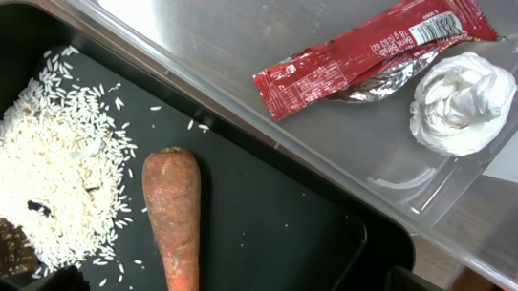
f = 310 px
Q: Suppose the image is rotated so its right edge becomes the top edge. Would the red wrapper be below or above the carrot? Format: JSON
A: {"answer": "above"}
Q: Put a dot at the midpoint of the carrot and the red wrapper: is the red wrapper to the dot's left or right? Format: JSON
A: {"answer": "right"}
